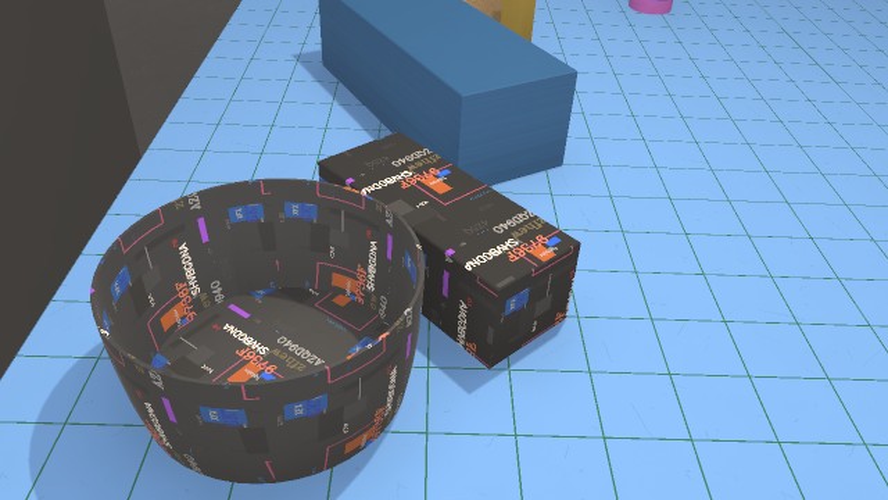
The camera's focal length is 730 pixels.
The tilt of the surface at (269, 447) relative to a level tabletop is 84 degrees.
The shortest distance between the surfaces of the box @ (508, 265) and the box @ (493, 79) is 35 mm.
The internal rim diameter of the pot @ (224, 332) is 136 mm.
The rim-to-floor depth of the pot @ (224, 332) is 66 mm.
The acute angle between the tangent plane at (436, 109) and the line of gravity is 0 degrees.
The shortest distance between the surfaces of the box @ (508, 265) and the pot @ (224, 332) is 12 mm.
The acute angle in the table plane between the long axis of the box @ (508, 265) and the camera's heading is 44 degrees.
